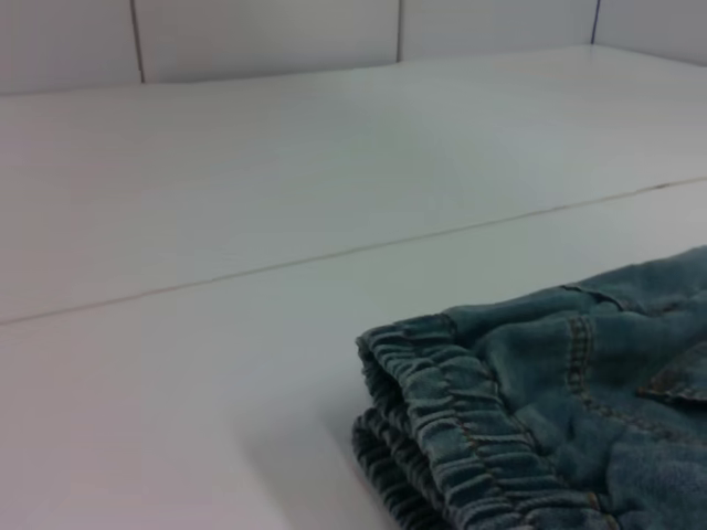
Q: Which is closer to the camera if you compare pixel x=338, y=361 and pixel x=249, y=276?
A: Pixel x=338, y=361
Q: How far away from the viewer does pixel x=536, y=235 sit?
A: 19.1 inches
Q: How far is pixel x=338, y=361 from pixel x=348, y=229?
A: 6.7 inches
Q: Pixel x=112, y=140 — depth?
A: 27.4 inches
